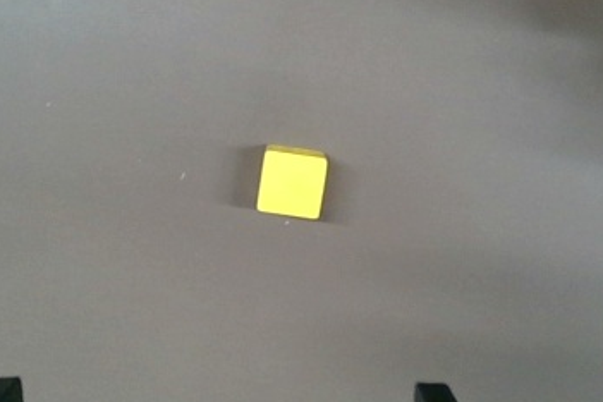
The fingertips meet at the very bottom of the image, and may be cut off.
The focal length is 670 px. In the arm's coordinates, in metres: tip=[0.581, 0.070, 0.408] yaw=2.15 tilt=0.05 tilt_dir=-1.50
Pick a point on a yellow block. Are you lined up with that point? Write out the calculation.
Yellow block: pixel (292, 172)
Going straight down, the gripper lands at: (269, 189)
Offset right in the image ≈ 0.019 m
Offset up in the image ≈ 0.014 m
Image right, in the arm's axes = (cos(yaw), sin(yaw)) = (cos(2.15), sin(2.15)) = (-0.547, 0.837)
Image up, in the arm's axes = (-sin(yaw), cos(yaw)) = (-0.837, -0.547)
Move = offset right × image right + offset up × image up = 0.019 × (-0.547, 0.837) + 0.014 × (-0.837, -0.547) = (-0.022, 0.008) m
Goal = tip + move = (0.581, 0.070) + (-0.022, 0.008) = (0.559, 0.078) m
Length of the move = √((-0.022)² + 0.008²) = 0.023 m
Lined up (within 0.02 m)? 0.023 ≥ 0.02, so no
